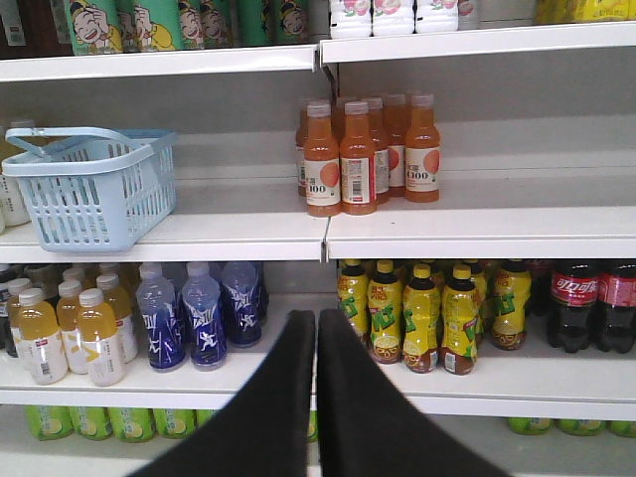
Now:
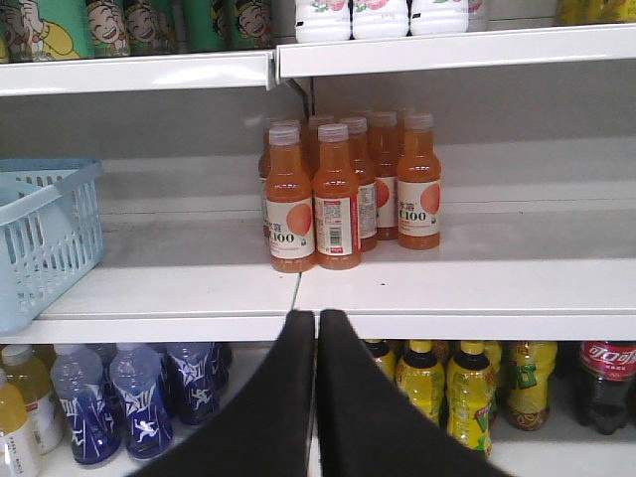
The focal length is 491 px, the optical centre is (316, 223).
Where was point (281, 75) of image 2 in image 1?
[323, 61]
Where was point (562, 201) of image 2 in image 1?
[541, 169]
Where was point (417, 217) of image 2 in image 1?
[421, 176]
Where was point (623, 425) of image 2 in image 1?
[586, 346]
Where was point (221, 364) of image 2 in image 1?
[261, 301]
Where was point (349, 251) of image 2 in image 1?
[367, 200]
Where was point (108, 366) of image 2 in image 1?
[180, 291]
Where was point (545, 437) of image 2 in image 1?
[521, 354]
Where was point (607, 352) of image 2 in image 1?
[570, 283]
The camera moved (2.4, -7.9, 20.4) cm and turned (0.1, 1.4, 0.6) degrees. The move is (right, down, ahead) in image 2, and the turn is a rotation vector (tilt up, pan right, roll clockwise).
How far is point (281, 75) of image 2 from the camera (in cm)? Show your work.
In image 1: (323, 61)
Lens distortion: small
Corrected for the turn = (323, 61) rotated by (-0.1, -1.4, -0.6) degrees = (309, 62)
Disparity in x = 309 - 281 = 28 px
Pixels from centre = 309 - 316 = -7 px
Depth = (focal length * move right - pixels from centre * move ahead) / disparity = (491 * 2.4 - (-7) * 20.4) / 28 = (1178.4 - (-142.8)) / 28 = 1321.2 / 28 = 47.2 cm
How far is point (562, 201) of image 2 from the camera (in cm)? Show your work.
In image 1: (541, 169)
Lens distortion: small
Corrected for the turn = (541, 169) rotated by (-0.1, -1.4, -0.6) degrees = (526, 168)
Disparity in x = 526 - 562 = -36 px
Pixels from centre = 526 - 316 = 210 px
Depth = (focal length * move right - pixels from centre * move ahead) / disparity = (491 * 2.4 - 210 * 20.4) / (-36) = (1178.4 - 4284) / (-36) = -3105.6 / (-36) = 86.3 cm
